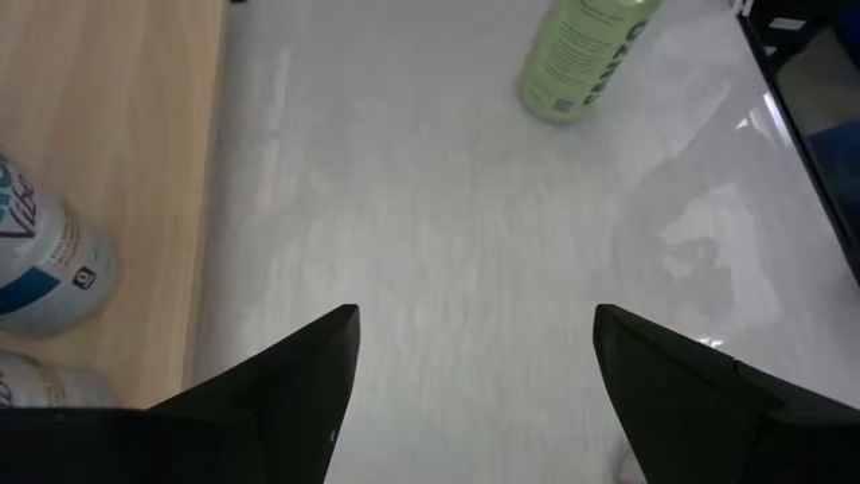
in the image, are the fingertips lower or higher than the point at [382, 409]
Higher.

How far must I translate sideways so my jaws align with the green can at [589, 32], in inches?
Right: 3.5in.

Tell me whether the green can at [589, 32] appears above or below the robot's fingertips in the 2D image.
Above.

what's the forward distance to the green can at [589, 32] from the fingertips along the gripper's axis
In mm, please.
210mm.

